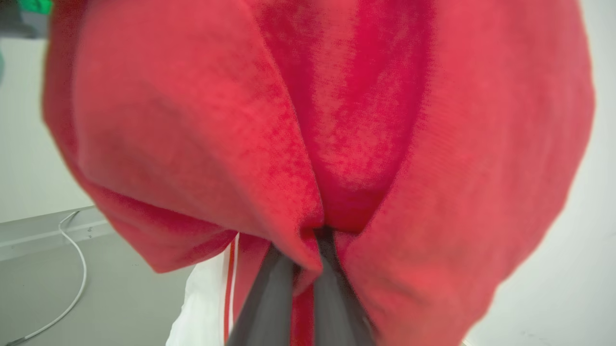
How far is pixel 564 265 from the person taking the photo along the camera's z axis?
447mm

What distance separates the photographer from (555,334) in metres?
0.473

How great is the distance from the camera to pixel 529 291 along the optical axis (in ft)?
1.639

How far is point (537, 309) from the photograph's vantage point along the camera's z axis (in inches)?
19.42

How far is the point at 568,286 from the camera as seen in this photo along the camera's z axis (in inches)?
17.57

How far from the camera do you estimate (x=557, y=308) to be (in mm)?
465
